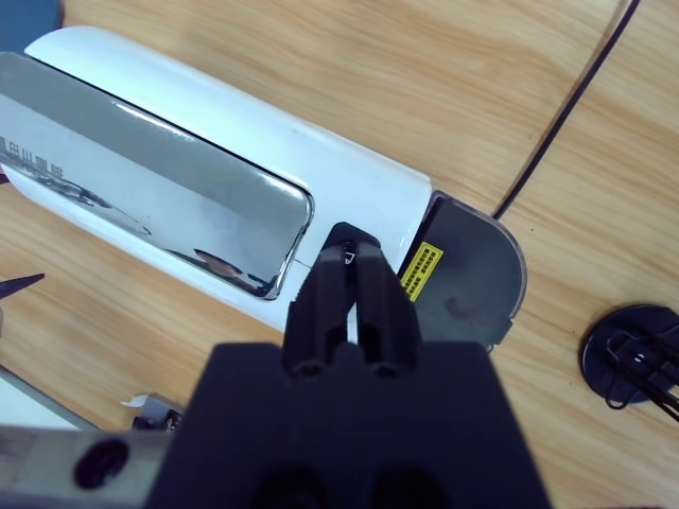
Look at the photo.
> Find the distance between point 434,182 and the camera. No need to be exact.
Roughly 32 centimeters.
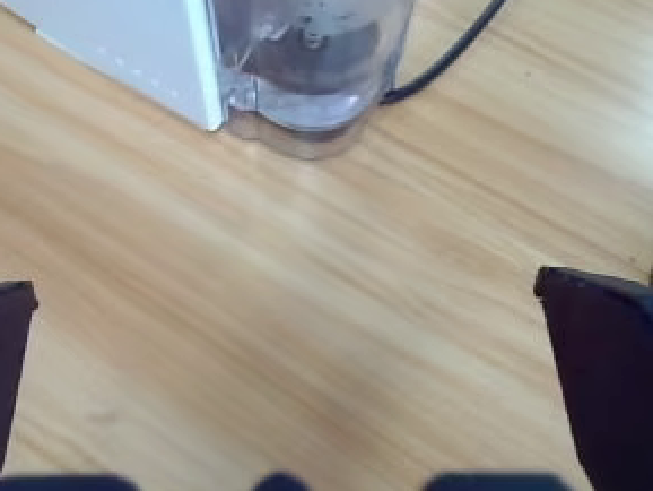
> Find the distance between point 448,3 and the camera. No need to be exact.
Roughly 41 centimeters.
